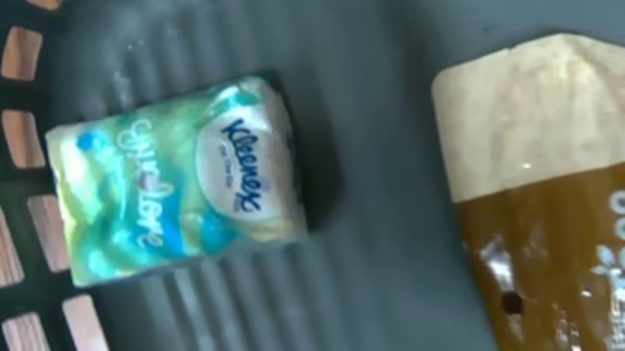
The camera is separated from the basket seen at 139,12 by 22.8 cm.
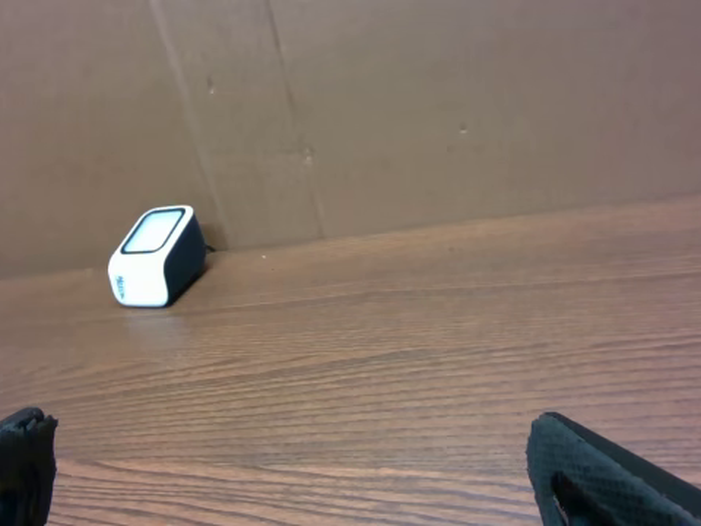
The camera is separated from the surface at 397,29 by 52.5 cm.
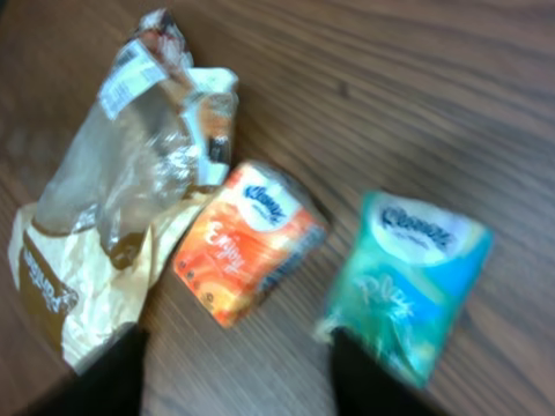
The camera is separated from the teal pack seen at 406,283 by 15.7 cm.
